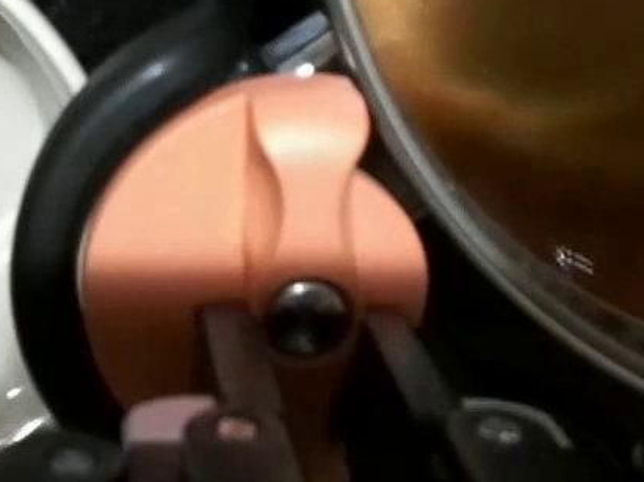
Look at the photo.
Looking through the camera, point (49,255) is about 16cm away.
As far as I can tell, point (165,119) is 16cm from the camera.
Along the camera's viewing axis, point (184,194) is 16cm out.
Seen from the camera, point (328,276) lies at a depth of 16cm.
The distance between the lens and point (170,185) is 16cm.
Point (290,210) is at a depth of 15cm.
The depth of point (268,224) is 16cm.
